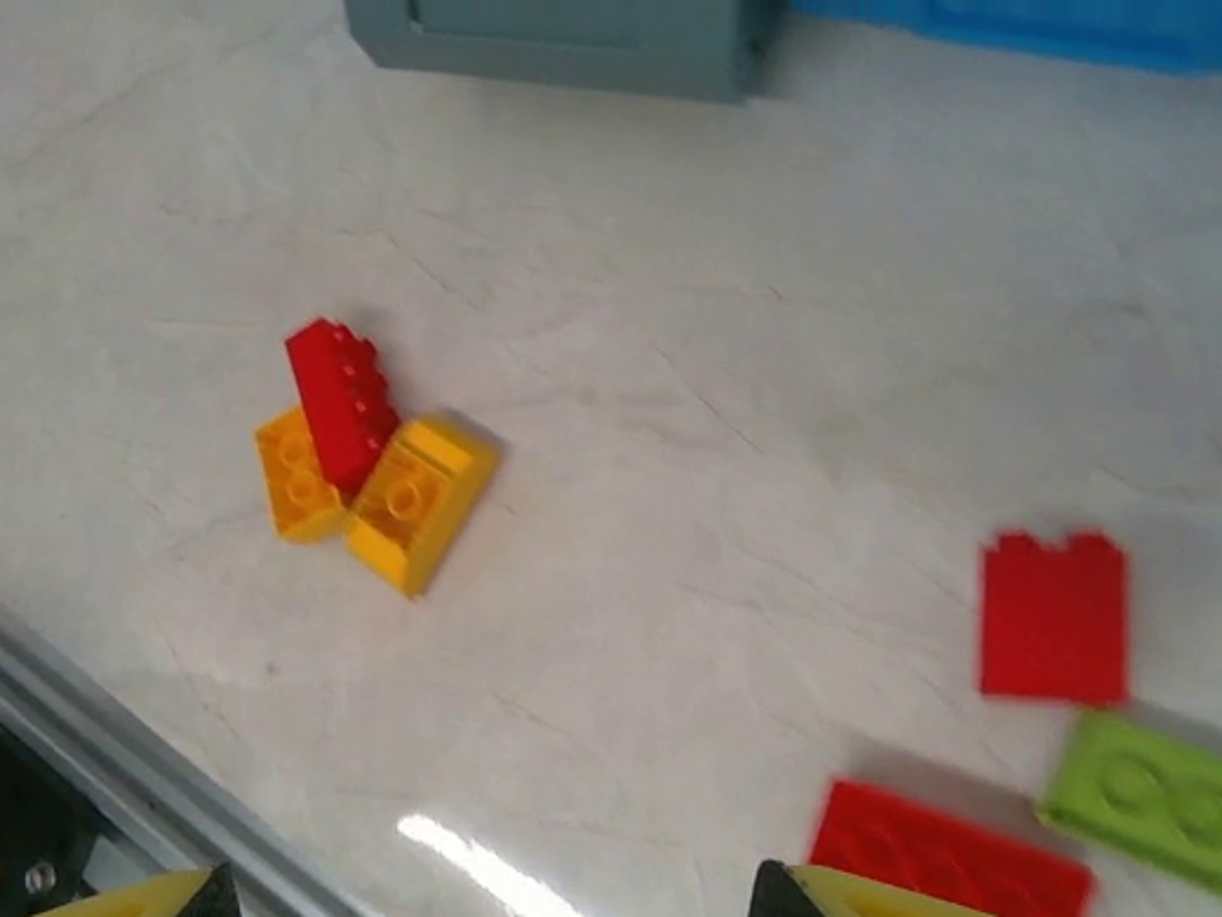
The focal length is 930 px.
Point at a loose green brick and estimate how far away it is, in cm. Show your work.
Location: (1155, 800)
Edge pixels: (1136, 856), (1184, 741)
Size in pixels = sqrt((1184 - 1136)^2 + (856 - 741)^2) = 125 px
Physical size: about 3.1 cm
Distance = focal length * physical size / size in pixels = 930 * 3.1 / 125 = 23.1 cm
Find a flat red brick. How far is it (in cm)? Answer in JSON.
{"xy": [948, 859], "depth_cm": 23.6}
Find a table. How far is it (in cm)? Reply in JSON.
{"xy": [677, 353], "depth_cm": 31.3}
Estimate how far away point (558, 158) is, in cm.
34.6
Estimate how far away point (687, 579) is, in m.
0.300
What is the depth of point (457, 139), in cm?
36.9
